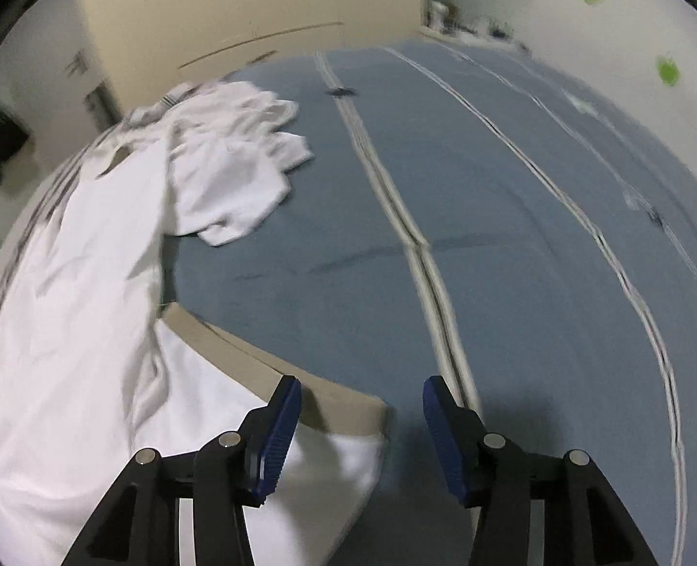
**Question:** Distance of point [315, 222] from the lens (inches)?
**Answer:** 8.9 in.

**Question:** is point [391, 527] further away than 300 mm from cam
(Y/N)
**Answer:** N.

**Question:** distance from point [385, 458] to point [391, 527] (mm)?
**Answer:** 37 mm.

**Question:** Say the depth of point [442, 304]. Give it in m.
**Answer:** 0.172 m.

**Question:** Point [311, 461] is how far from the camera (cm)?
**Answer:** 11.9 cm.

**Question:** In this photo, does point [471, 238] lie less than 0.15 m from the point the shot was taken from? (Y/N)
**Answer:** N.

